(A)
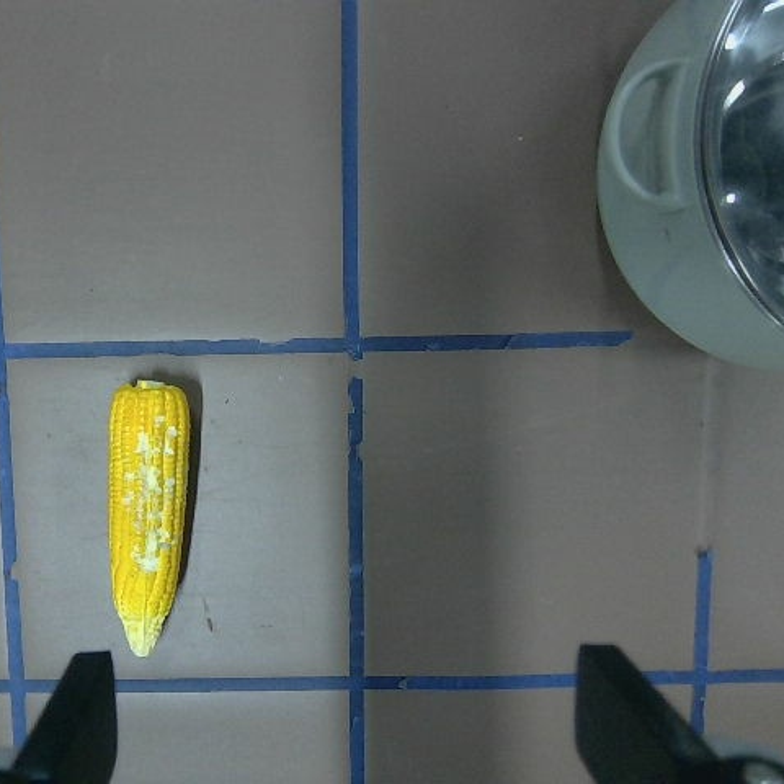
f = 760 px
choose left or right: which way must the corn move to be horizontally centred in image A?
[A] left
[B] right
B
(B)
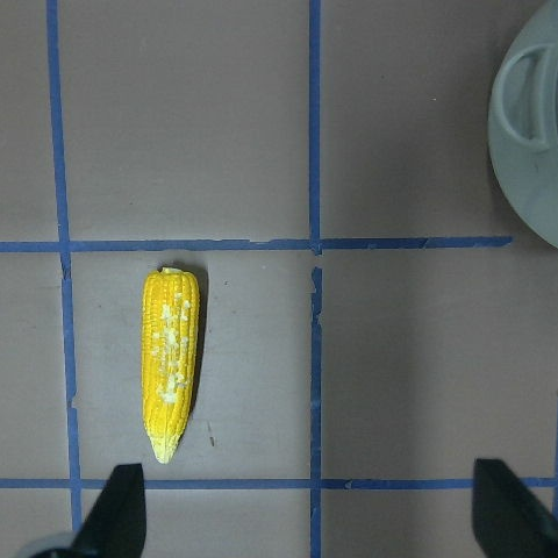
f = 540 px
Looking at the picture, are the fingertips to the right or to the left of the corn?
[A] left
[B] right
B
